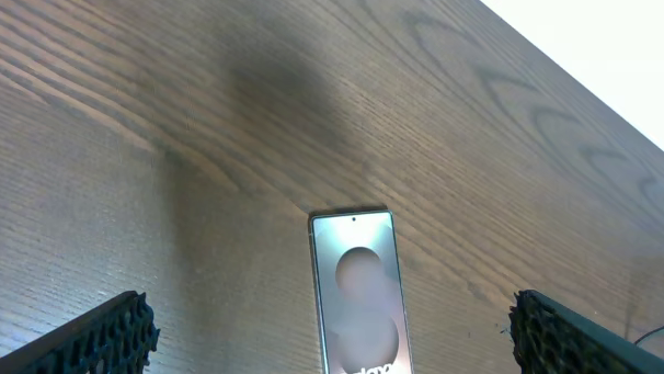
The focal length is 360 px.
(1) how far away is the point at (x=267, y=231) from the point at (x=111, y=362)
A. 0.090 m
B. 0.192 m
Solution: B. 0.192 m
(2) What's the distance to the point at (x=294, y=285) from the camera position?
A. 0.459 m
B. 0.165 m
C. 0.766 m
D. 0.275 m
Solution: D. 0.275 m
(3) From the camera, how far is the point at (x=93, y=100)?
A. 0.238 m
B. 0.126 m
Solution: A. 0.238 m
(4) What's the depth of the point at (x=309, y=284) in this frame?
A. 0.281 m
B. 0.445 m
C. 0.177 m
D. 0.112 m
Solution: A. 0.281 m
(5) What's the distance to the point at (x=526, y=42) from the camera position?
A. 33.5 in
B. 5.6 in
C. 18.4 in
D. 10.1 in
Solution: C. 18.4 in
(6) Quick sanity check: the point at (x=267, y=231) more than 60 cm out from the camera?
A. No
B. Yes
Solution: A. No
